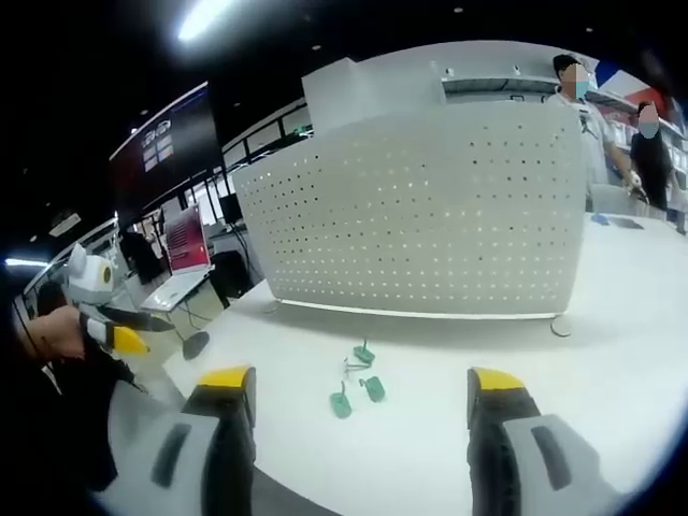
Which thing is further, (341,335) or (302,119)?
(302,119)

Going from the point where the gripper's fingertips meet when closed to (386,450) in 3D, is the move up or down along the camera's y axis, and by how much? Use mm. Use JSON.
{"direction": "down", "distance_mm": 176}

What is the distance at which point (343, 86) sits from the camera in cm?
226.0

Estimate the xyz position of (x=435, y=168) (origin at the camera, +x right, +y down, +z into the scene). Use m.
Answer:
(0.115, -0.142, 0.302)

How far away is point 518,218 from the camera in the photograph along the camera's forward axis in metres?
0.279

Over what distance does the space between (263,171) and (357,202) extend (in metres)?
0.229

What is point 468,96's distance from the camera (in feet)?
5.851

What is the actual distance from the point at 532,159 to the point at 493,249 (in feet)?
0.524

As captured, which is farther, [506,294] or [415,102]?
[415,102]

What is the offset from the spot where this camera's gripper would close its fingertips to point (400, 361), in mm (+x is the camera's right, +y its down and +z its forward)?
(58, 106, 219)

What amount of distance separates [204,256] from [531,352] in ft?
3.136

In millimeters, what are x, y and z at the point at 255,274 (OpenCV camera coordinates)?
(-1202, 123, 2464)

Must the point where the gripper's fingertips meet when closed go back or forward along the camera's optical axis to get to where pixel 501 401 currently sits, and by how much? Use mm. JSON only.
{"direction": "back", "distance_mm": 63}

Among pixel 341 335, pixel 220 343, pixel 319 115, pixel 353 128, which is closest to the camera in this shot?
pixel 353 128

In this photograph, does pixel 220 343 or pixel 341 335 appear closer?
pixel 341 335

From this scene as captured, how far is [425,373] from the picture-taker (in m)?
0.312

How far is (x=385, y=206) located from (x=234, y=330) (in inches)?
19.33

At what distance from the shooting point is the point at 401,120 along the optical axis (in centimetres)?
28.7

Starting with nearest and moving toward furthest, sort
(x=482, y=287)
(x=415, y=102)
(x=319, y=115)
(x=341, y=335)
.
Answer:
(x=482, y=287), (x=341, y=335), (x=415, y=102), (x=319, y=115)

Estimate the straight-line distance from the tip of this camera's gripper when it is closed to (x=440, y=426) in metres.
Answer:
0.203

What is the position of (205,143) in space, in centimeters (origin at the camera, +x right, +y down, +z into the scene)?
(-48.5, -38.5, 52.7)

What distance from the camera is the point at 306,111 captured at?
3.170 metres

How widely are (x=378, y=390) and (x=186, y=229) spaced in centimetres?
86.8

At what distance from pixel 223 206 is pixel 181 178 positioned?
2339 millimetres

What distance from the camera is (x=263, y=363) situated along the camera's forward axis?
1.309 feet

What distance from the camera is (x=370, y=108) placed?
2343mm

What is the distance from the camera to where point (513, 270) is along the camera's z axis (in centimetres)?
31.7
